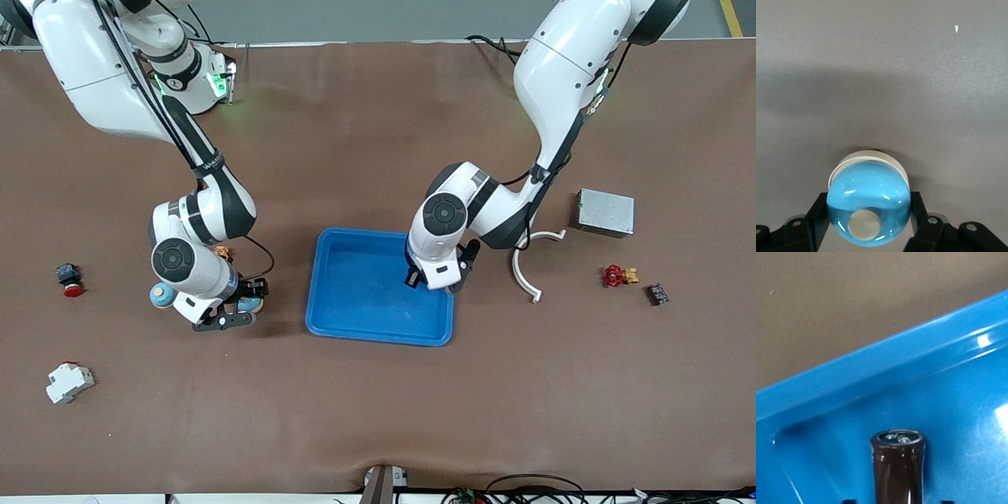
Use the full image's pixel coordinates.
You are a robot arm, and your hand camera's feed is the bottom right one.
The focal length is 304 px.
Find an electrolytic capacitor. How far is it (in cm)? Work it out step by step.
Pixel: (897, 491)
Edges: (875, 491), (922, 491)
Span in the image = 922 - 875 = 47 px
Physical span ≈ 2.3 cm
Distance from the camera = focal length × physical span / span in the image = 304 × 2.3 / 47 = 14.9 cm
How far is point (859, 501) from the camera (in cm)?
18.5
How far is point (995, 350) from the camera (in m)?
0.162
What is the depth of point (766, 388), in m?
0.143
